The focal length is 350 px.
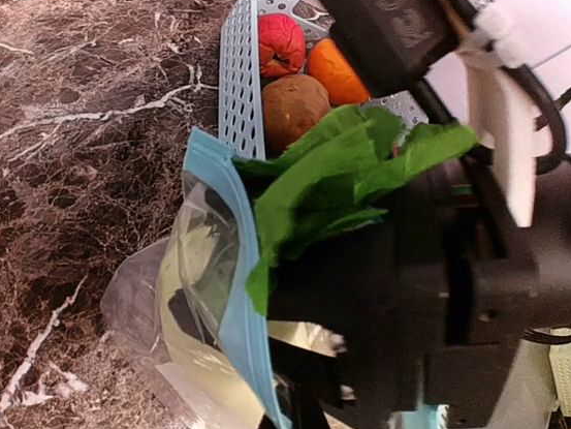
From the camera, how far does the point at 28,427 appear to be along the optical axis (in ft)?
0.478

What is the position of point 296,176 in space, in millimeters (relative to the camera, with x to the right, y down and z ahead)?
(3, -9, 85)

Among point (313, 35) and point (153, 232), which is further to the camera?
point (313, 35)

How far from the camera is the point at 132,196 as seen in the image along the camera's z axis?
0.770 feet

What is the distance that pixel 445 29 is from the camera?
6.1 cm

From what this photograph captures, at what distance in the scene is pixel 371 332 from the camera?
0.065 metres

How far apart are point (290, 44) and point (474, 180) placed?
0.268m

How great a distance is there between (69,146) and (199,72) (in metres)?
0.141

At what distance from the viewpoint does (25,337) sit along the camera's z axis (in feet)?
0.541

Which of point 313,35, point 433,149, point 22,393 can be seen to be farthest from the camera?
point 313,35

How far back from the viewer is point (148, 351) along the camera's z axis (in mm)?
196

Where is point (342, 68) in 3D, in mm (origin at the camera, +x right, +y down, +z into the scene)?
(57, -146, 333)

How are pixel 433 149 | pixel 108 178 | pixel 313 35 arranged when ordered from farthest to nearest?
1. pixel 313 35
2. pixel 108 178
3. pixel 433 149

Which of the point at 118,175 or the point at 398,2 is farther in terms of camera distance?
the point at 118,175

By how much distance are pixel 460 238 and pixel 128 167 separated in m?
0.233

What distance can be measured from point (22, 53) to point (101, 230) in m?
0.166

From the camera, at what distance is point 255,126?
0.685 feet

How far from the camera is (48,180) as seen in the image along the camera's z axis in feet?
0.663

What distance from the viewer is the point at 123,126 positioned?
24.6cm

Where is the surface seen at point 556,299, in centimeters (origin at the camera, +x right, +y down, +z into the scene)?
(7.2, 2.3, 7.4)

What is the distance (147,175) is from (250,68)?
4.28 inches

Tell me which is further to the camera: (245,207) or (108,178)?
(108,178)

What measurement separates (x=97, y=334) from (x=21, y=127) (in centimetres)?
15.4
